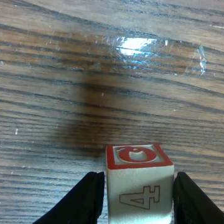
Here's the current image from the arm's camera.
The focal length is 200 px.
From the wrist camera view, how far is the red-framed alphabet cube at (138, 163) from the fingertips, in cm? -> 1.6cm
